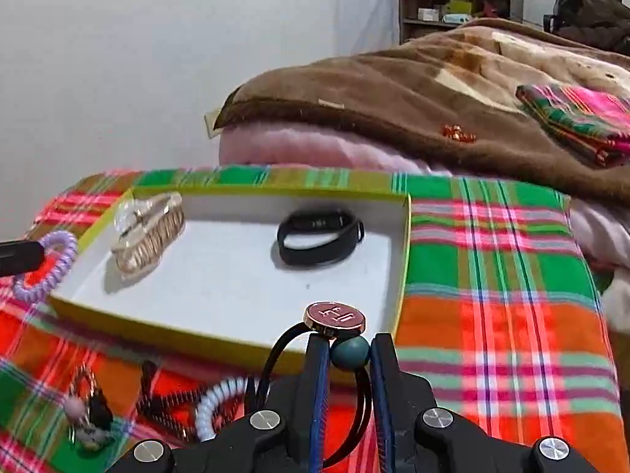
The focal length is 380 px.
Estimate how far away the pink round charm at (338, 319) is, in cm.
12.3
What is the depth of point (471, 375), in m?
0.201
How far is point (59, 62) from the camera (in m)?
0.678
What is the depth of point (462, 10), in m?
1.880
